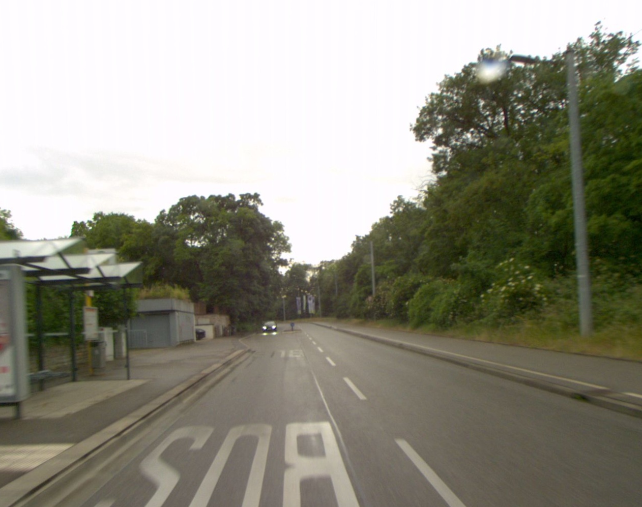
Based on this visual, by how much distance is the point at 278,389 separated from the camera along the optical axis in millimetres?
10314

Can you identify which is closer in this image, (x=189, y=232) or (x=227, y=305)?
(x=189, y=232)

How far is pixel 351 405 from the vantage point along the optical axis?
8385 mm

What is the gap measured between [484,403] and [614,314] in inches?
327

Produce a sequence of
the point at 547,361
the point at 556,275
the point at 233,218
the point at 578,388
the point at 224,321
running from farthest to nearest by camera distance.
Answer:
the point at 233,218
the point at 224,321
the point at 556,275
the point at 547,361
the point at 578,388

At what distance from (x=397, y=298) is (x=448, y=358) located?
20.7 metres

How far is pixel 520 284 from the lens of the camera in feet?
61.2

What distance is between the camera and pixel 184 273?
55.9 metres

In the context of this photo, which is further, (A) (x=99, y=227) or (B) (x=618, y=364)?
(A) (x=99, y=227)

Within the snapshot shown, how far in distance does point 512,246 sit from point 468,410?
62.9ft

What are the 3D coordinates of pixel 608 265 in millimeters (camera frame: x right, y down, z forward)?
(10379, 553, 17691)

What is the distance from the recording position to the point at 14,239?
1429 cm

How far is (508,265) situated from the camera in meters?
23.0

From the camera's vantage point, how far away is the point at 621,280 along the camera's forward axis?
55.9 feet

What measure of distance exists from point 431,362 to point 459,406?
6.80 meters

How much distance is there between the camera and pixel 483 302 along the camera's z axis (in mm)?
22879

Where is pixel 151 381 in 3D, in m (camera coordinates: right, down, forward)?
(-4.26, 3.20, 11.02)

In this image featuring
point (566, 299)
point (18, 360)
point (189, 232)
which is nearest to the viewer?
point (18, 360)

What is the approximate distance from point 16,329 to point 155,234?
173 feet

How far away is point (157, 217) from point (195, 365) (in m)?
46.8

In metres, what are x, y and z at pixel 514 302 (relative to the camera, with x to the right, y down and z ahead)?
(7.42, 1.96, 18.33)

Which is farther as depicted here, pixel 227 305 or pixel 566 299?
pixel 227 305

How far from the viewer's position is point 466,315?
23.5m
